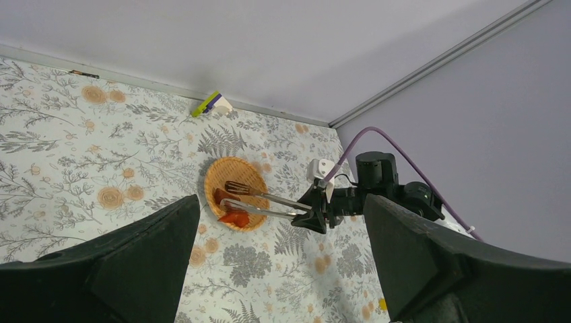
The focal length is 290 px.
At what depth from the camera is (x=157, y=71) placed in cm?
62.9

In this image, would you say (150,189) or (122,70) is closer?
(150,189)

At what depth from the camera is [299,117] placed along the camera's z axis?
1036 millimetres

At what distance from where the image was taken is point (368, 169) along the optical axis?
20.73 inches

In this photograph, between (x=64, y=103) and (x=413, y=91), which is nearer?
(x=64, y=103)

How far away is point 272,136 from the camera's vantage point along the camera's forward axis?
2.858 feet

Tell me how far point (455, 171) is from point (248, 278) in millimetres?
727

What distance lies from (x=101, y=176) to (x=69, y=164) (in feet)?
0.157

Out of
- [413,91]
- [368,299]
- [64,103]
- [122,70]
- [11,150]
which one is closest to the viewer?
[11,150]

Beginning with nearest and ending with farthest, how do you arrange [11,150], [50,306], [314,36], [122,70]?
[50,306] → [11,150] → [122,70] → [314,36]

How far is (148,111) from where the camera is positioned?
0.603m

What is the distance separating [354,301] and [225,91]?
0.691 m

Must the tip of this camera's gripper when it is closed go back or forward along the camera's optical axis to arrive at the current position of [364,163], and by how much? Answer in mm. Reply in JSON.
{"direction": "forward", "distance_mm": 379}

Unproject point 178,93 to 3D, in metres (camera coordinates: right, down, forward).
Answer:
(-0.258, -0.169, 0.682)

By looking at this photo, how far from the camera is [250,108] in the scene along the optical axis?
0.859 metres

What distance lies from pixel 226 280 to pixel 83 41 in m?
0.514

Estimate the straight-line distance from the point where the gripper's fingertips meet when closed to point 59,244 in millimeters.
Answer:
426

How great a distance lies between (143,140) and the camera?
56.8 centimetres

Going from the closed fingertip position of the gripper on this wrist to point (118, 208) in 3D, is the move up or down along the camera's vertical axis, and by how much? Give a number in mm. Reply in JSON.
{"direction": "down", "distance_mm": 55}

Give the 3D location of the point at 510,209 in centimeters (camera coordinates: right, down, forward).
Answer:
(64.3, 13.0, 82.2)

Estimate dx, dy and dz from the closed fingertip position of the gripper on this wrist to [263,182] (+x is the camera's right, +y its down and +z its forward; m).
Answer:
(-0.057, 0.025, 0.581)

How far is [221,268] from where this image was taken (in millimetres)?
574

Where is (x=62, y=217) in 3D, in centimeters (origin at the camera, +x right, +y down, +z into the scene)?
(-33.2, 7.9, 42.5)

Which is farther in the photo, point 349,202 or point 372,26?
point 372,26

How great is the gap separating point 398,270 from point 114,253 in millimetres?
92

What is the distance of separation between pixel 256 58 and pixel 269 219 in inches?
15.42

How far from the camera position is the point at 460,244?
0.262ft
